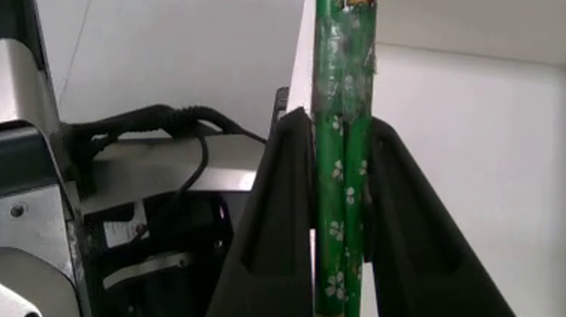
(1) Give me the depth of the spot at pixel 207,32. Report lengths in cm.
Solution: 94.1 centimeters
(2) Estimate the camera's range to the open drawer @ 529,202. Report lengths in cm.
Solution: 47.6 centimeters
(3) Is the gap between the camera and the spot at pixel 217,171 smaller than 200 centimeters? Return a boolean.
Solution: True
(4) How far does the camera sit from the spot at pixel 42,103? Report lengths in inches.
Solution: 10.4 inches
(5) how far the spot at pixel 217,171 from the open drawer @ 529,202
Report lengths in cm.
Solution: 37.6 centimeters
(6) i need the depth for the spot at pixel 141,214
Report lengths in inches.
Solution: 26.7 inches
